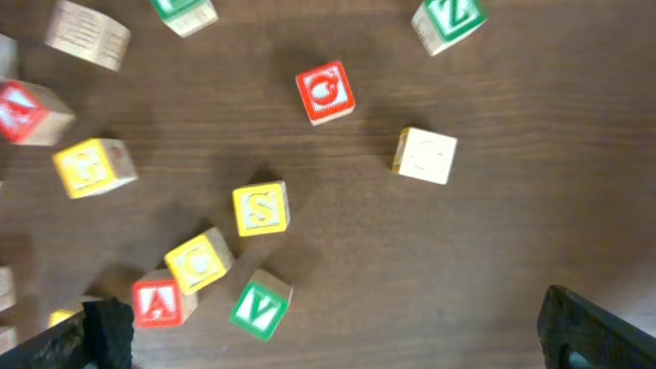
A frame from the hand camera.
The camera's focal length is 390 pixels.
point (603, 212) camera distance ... 278 mm
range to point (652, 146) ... 274 mm
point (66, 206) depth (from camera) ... 280 mm
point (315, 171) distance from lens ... 277 mm
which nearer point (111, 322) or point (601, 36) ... point (111, 322)
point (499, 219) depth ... 279 mm
